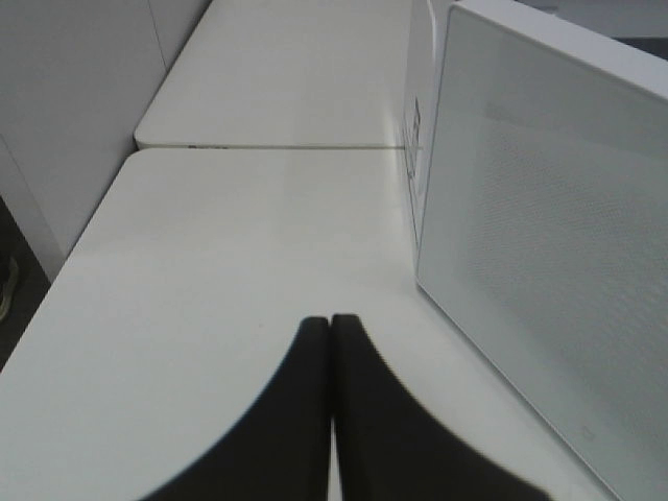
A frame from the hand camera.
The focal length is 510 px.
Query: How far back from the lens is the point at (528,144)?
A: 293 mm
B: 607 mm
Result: A: 293 mm
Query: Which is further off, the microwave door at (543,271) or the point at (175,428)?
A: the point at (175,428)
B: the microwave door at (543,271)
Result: A: the point at (175,428)
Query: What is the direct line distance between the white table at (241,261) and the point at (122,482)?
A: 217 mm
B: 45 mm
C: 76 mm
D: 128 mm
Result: A: 217 mm
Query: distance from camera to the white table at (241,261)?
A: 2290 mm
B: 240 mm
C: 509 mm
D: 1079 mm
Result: C: 509 mm
